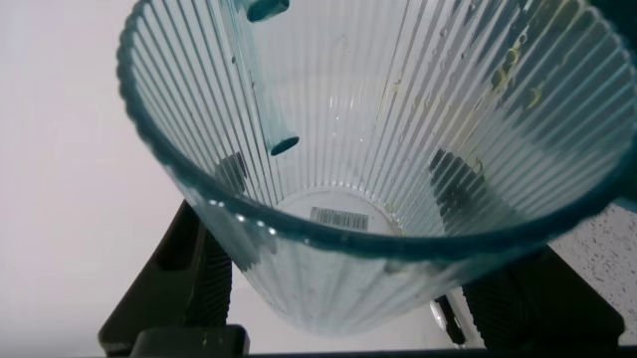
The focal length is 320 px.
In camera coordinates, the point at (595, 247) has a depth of 27.3 cm.
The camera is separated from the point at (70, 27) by 31.2 cm.
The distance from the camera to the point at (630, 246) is 24.0 cm.
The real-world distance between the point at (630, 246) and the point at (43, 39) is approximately 54.6 cm.
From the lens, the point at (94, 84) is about 33.5 cm away.
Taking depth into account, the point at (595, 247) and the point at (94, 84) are 50.3 cm apart.
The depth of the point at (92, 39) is 31.6 cm.
